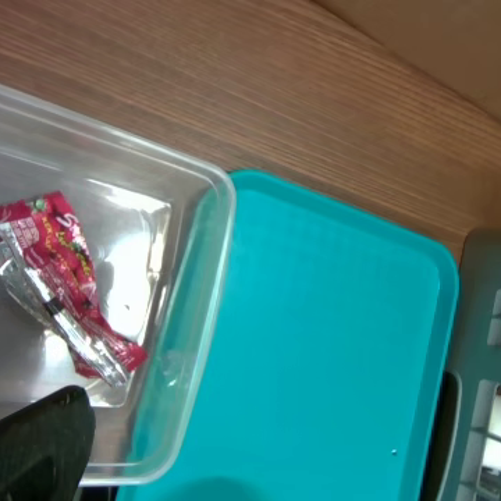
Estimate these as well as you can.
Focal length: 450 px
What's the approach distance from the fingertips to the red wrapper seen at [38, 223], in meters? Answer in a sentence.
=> Along the gripper's pointing direction, the red wrapper seen at [38, 223] lies ahead of the fingertips by 0.193 m.
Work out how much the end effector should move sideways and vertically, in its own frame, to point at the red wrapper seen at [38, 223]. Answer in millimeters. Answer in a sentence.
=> The sideways and vertical offset from the gripper's axis to the red wrapper seen at [38, 223] is 173 mm to the left and 38 mm down.
